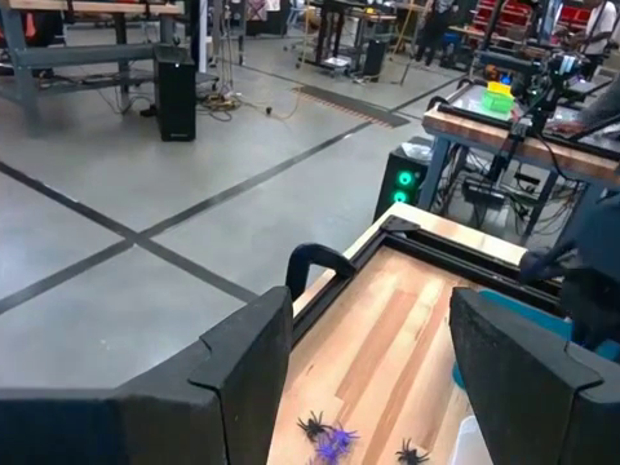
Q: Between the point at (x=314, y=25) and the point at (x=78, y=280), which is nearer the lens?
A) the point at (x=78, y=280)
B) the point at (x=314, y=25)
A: A
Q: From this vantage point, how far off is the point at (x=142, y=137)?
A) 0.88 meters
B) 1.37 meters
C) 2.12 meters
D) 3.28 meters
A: D
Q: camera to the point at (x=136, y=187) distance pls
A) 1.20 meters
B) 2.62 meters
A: B
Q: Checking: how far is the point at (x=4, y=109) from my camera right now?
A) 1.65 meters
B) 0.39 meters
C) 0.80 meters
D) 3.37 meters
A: D
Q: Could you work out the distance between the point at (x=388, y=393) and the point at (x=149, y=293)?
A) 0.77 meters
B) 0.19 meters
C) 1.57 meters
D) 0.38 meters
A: C
